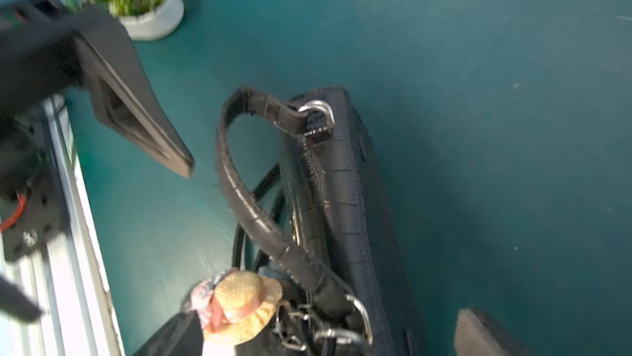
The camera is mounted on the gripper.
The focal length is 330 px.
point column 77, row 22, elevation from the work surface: 21.6 centimetres
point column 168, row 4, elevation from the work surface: 3.1 centimetres
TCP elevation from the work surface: 20.0 centimetres
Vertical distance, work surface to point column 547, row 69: 0.0 centimetres
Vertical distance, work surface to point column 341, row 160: 13.0 centimetres
